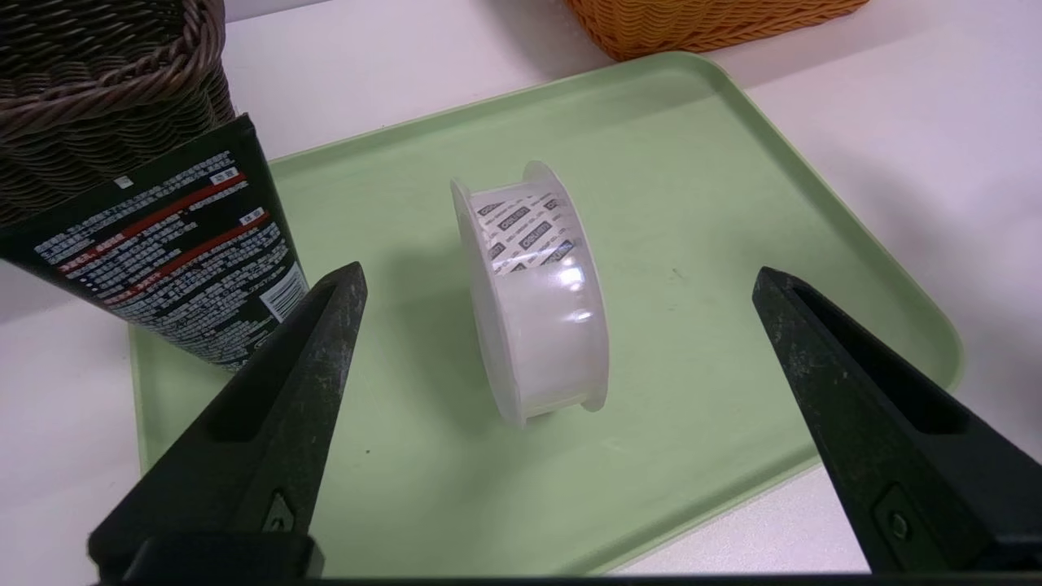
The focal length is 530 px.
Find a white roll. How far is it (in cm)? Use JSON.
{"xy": [534, 300], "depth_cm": 17.1}
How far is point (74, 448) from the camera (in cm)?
23.6
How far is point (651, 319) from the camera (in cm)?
27.5
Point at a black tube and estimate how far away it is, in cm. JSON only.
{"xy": [171, 260], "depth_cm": 17.3}
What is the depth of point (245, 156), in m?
0.170
